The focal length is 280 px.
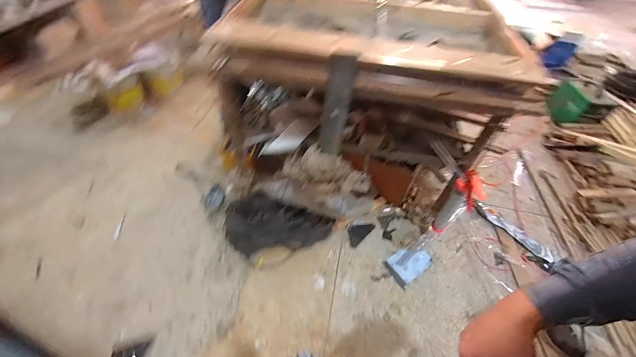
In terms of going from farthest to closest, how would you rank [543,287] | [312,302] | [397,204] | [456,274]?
[397,204], [456,274], [312,302], [543,287]

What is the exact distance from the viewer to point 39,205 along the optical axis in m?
1.611

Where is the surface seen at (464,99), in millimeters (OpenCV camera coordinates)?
(502, -270, 978)

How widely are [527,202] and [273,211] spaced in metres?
1.695

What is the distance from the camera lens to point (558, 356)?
4.054 ft

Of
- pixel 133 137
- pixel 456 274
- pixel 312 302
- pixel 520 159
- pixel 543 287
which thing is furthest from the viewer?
pixel 520 159

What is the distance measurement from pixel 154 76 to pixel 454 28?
2.072 metres

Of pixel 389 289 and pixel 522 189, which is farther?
pixel 522 189

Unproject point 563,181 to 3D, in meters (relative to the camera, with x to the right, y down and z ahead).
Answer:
(1.789, 0.019, 2.074)

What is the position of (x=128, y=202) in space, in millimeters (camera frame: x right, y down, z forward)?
(-1085, 139, 1633)

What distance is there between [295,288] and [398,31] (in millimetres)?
1276

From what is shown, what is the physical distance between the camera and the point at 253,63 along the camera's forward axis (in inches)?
38.16

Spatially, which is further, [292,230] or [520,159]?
[520,159]

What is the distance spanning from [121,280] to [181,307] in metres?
0.361

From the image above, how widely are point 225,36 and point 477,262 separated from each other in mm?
1609

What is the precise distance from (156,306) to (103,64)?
5.304ft

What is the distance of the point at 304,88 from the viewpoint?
134.6 centimetres

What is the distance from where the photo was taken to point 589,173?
206.5 cm

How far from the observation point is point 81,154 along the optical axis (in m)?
1.930

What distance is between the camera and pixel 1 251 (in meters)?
1.388

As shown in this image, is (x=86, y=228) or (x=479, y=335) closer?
(x=479, y=335)

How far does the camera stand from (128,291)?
1353 mm

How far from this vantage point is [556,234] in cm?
174.1
